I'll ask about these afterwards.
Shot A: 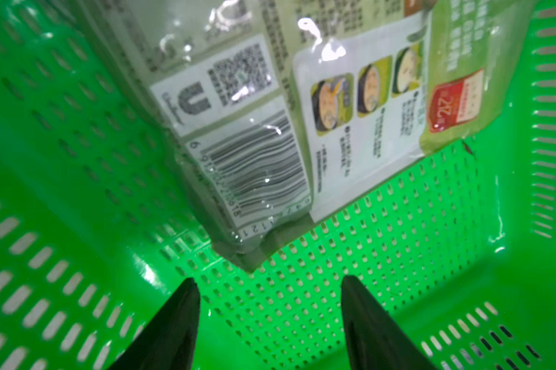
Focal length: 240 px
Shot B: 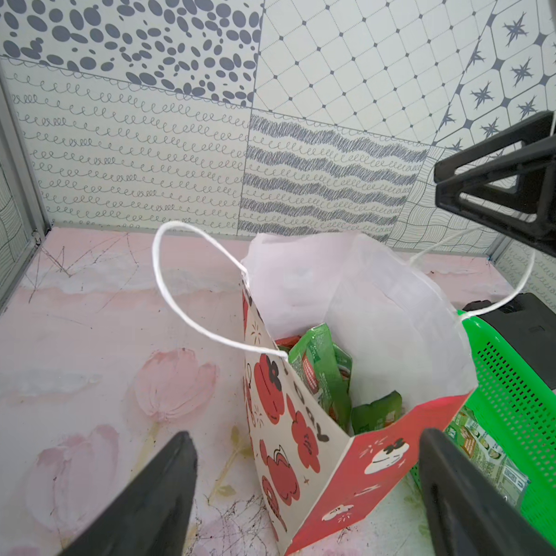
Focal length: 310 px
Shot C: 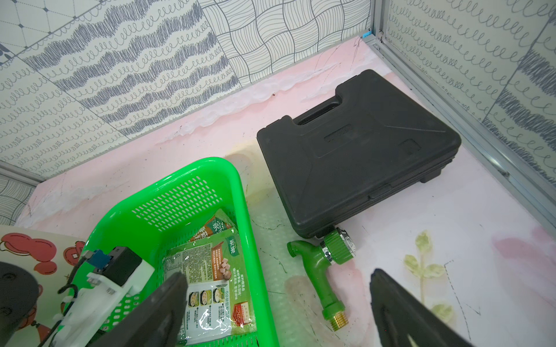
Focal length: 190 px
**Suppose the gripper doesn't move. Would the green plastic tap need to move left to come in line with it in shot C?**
yes

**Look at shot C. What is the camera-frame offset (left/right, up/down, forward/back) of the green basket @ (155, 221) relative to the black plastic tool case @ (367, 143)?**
left by 13.5 inches, down by 4.7 inches, forward by 3.3 inches

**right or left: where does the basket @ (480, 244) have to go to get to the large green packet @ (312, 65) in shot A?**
left

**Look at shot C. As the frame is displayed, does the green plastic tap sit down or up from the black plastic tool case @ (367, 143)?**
down

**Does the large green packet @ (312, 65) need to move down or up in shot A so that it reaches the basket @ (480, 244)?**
down

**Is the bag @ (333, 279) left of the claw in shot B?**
no

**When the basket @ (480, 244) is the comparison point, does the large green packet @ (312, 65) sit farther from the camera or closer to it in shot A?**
closer

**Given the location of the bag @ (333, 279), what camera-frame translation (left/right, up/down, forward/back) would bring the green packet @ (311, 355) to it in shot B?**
right by 1.1 inches, up by 3.5 inches, back by 0.1 inches

